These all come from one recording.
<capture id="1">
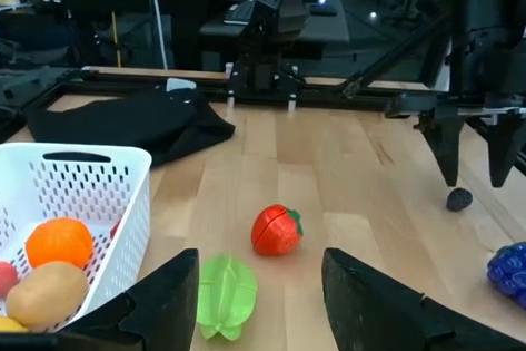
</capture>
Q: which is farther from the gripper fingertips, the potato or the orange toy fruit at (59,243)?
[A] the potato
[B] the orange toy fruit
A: [B] the orange toy fruit
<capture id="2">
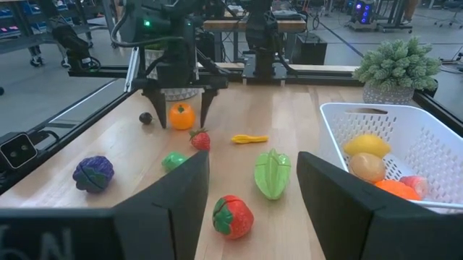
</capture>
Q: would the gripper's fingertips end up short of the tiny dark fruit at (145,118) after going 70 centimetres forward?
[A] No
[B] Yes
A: [A] No
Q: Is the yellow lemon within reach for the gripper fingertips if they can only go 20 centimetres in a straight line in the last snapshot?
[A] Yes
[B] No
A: [B] No
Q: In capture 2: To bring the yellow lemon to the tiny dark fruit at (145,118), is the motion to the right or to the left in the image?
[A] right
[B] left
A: [B] left
